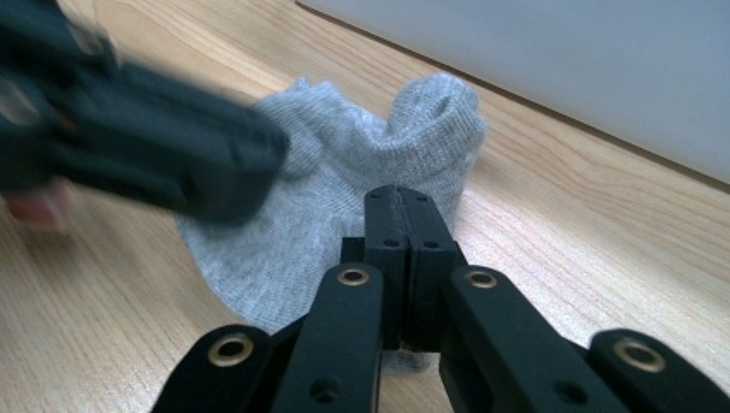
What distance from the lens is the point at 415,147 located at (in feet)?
0.30

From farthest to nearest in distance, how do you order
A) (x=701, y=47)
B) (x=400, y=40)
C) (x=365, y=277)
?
(x=400, y=40) → (x=701, y=47) → (x=365, y=277)

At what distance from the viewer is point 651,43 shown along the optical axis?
4.08 inches

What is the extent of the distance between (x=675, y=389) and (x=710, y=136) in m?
0.10

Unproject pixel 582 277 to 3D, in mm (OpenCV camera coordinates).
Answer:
(65, 22, 112)

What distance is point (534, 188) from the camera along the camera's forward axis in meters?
0.13

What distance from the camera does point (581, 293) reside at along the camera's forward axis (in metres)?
0.11

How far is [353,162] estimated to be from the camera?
102mm

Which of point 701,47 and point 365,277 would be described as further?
point 701,47

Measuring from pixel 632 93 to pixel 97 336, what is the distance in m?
0.18

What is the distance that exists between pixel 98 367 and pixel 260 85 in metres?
0.12

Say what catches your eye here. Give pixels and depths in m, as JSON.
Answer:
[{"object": "grey sock", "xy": [345, 198], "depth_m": 0.103}]

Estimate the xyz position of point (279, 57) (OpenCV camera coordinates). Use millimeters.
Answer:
(-40, -71, 178)

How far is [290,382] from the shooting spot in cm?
4.7

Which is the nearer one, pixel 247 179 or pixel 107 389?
pixel 247 179

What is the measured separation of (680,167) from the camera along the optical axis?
0.13 meters

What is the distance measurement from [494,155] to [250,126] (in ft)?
0.30

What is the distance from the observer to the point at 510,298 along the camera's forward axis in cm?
6.4
